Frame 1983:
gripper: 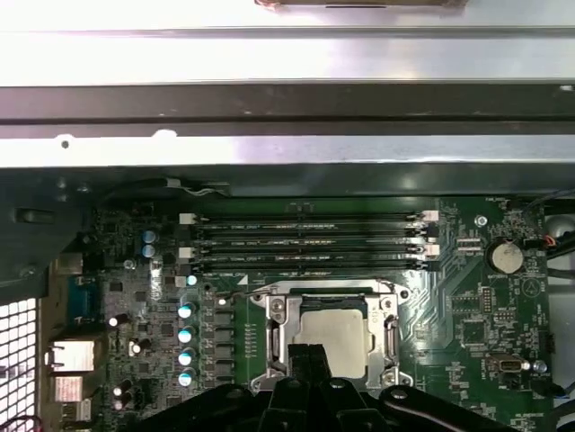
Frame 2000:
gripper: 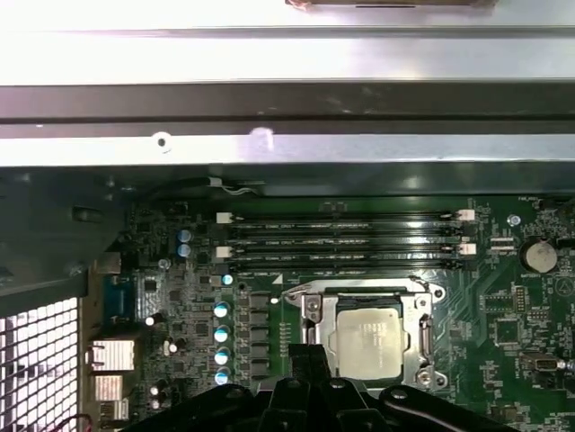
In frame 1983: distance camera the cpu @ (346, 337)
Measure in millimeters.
219 millimetres or so.

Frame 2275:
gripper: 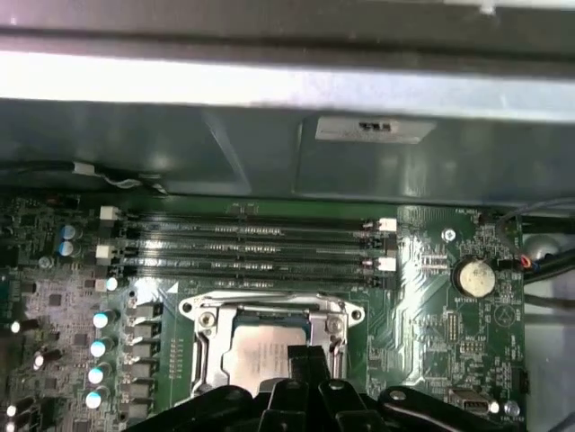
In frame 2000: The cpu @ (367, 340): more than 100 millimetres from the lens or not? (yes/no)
Yes

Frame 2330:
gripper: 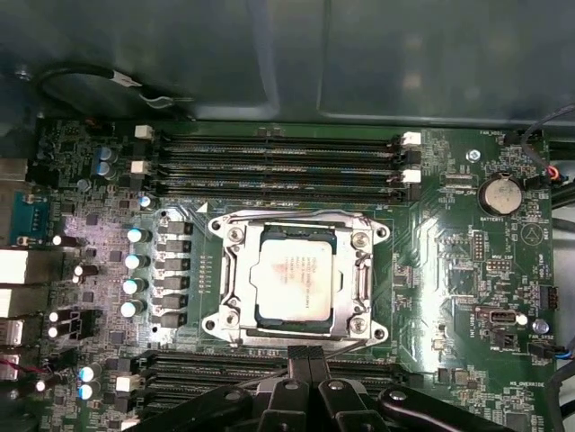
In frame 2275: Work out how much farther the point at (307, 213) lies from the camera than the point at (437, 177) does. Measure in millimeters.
The point at (307, 213) sits 60 millimetres further back.

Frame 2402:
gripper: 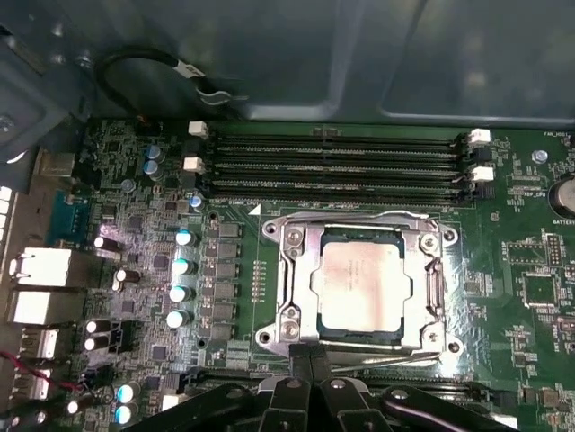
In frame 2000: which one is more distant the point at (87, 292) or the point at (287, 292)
I'd go with the point at (287, 292).

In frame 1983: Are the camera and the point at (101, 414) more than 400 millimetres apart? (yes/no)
No

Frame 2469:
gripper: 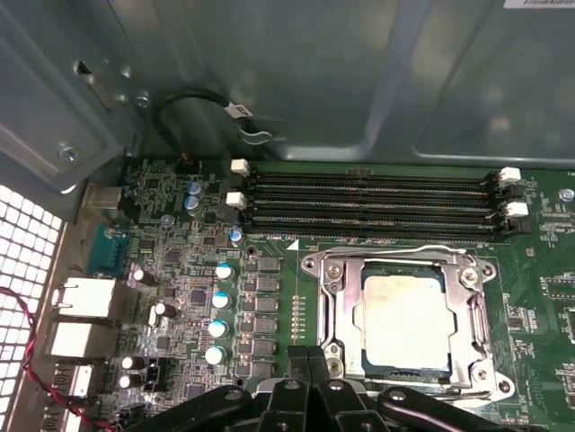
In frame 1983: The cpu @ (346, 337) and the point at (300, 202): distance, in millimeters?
roughly 89 millimetres

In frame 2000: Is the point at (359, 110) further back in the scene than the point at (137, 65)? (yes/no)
No

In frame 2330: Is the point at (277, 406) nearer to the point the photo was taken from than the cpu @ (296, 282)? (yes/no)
Yes

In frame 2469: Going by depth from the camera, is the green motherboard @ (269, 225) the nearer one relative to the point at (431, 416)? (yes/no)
No

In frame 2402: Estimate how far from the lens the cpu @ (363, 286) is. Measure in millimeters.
I'd estimate 176 millimetres.

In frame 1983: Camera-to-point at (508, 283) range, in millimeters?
Approximately 231 millimetres.

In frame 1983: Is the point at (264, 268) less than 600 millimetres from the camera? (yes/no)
Yes

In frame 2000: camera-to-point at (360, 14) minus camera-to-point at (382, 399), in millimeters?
My estimate is 153 millimetres.

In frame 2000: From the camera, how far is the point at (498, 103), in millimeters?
82 millimetres or so.

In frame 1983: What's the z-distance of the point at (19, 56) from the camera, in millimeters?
The depth is 255 millimetres.

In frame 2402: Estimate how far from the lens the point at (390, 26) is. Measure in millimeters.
Approximately 134 millimetres.

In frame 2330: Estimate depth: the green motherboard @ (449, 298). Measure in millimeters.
197 millimetres from the camera.

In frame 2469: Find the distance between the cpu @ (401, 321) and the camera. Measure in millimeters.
173 millimetres from the camera.

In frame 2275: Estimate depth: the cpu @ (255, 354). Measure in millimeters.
Around 189 millimetres.

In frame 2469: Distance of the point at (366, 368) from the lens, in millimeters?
I'd estimate 168 millimetres.

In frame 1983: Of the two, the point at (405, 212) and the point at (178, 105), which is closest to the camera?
The point at (178, 105) is closer.

